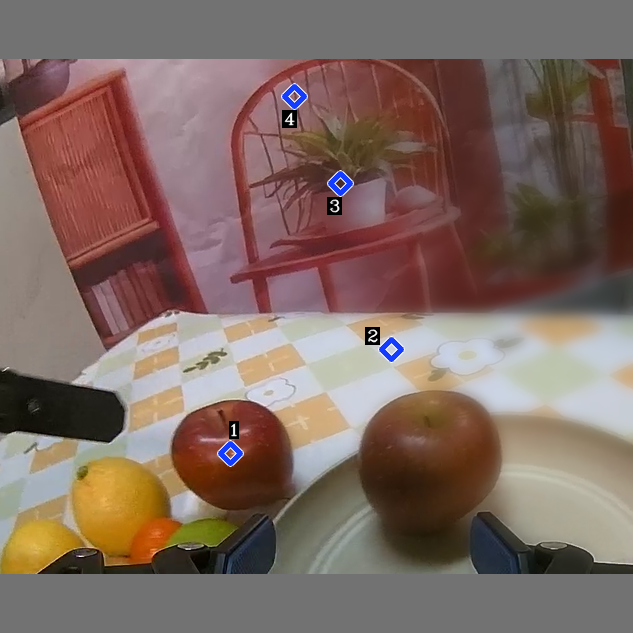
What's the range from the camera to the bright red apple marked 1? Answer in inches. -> 9
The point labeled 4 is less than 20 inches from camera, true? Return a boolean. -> false
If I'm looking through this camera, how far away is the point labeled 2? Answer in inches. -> 16
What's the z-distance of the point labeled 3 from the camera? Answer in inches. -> 35
